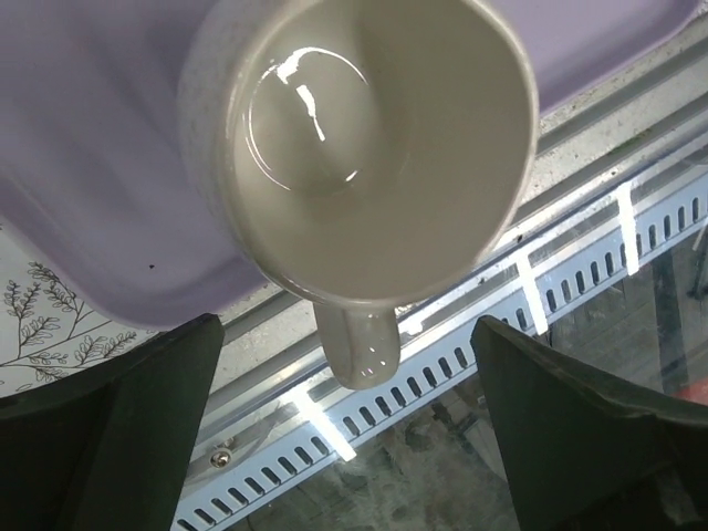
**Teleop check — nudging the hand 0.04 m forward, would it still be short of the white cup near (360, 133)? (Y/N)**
Y

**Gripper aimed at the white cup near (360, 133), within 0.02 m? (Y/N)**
N

